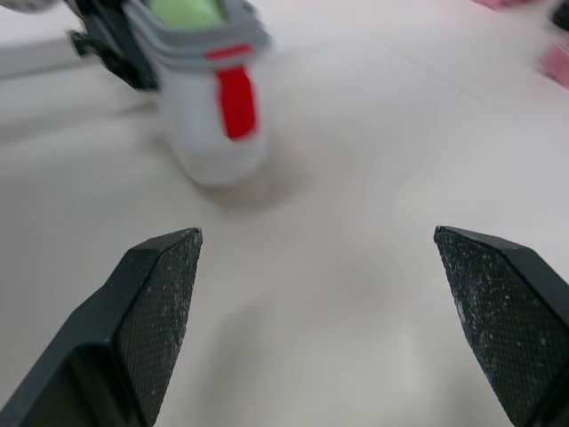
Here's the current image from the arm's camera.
- estimated depth of pixel (187,196): 19.6 centimeters.
- viewer distance to pixel (524,374): 6.5 centimeters.
- Euclidean distance pixel (187,196) to the red latch at (232,102): 6.2 centimeters.
- estimated depth of the red latch at (232,102): 16.1 centimeters.
- pixel (252,205) camera distance: 19.5 centimeters.
- depth reading for pixel (260,182): 20.7 centimeters.
